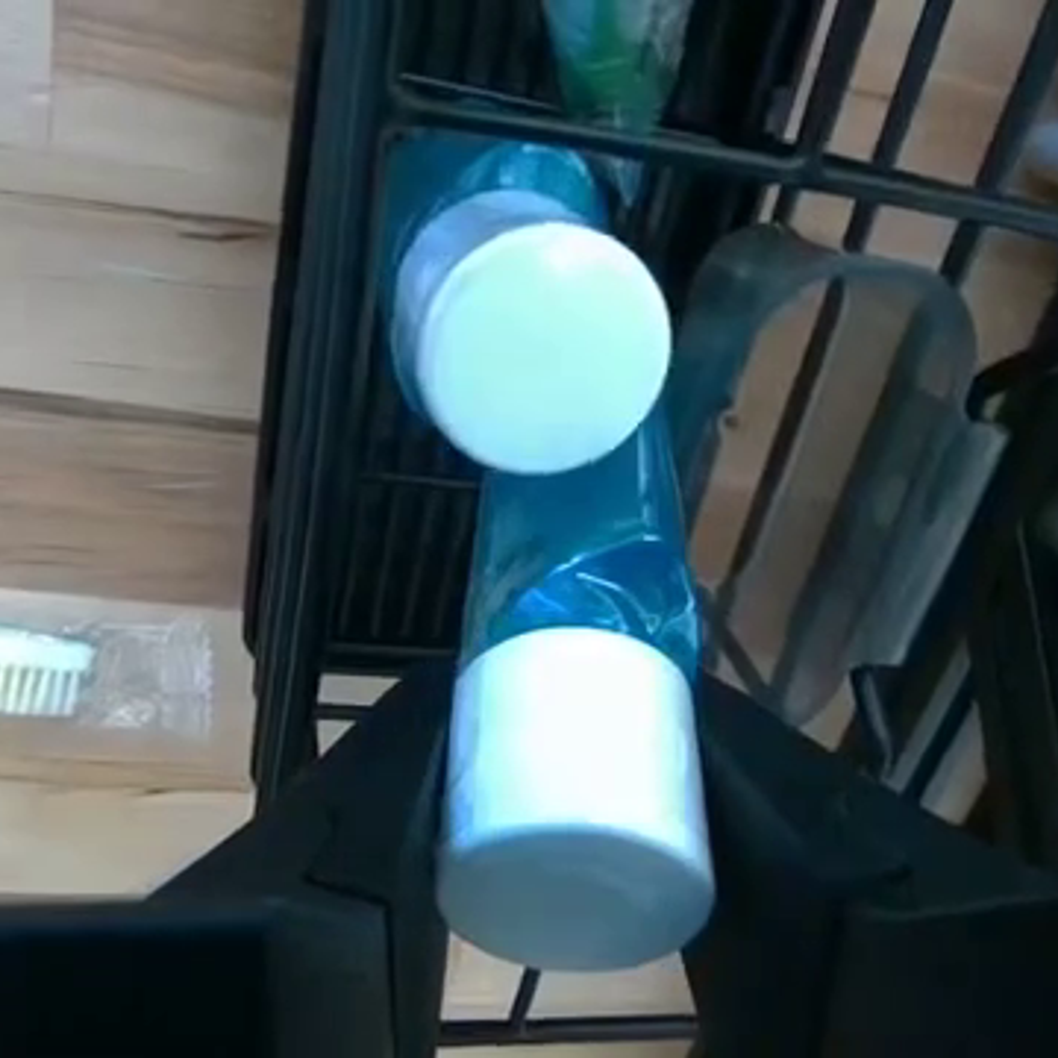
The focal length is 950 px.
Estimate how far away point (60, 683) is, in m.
0.202
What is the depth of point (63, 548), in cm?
18.8
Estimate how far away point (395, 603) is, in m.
0.184
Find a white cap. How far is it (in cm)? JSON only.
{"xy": [577, 891], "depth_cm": 7.5}
